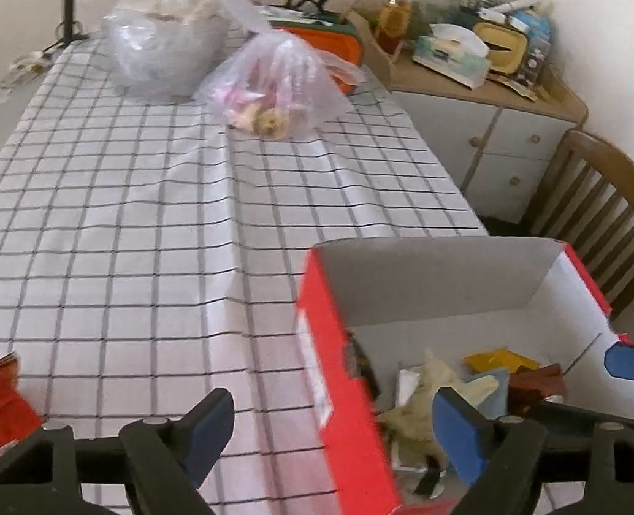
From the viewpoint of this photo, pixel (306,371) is 15.2 in away.
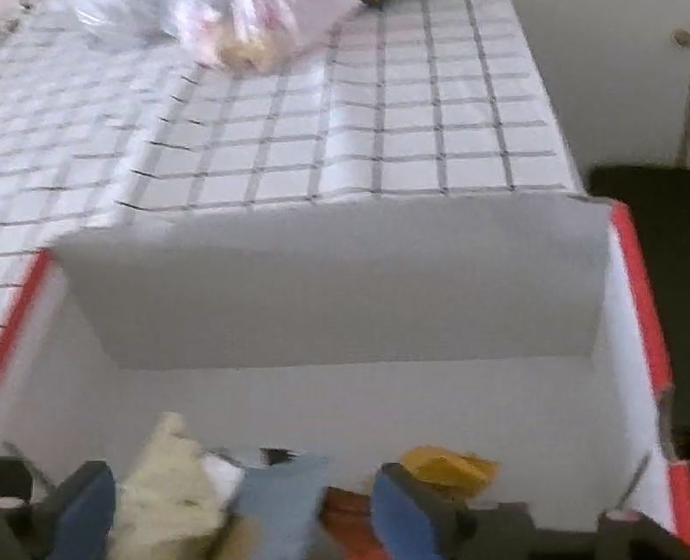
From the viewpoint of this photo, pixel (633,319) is 8.9 in away.
